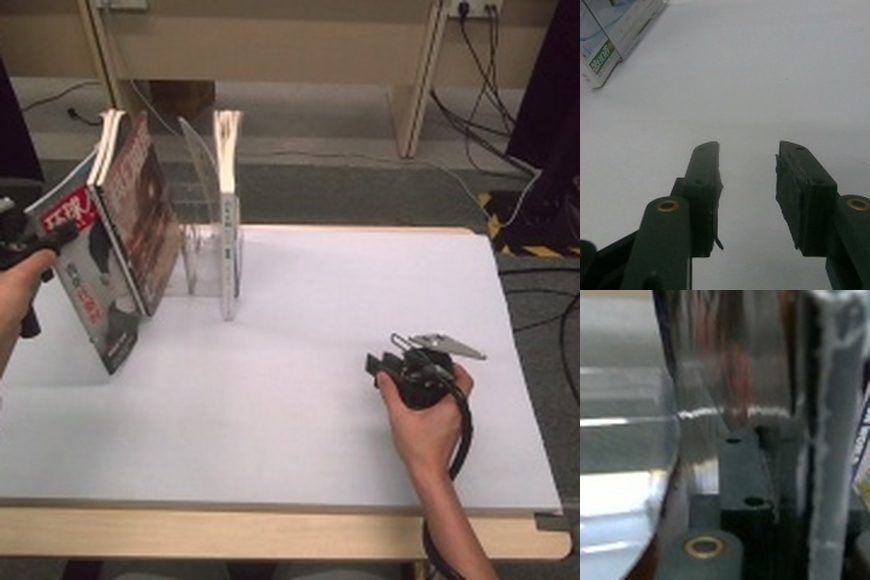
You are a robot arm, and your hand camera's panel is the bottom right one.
Guess how far the surface at (x=606, y=320) is from the lens. (in centimetres) Tell me briefly.
Looks like 214.2 cm.
i need the depth for the surface at (x=728, y=578)
(in centimetres) Tell me briefly.
The depth is 6.6 cm.
For the surface at (x=639, y=542) and the surface at (x=716, y=558), whose distance to the camera is larger? Tell me briefly.
The farther one is the surface at (x=639, y=542).
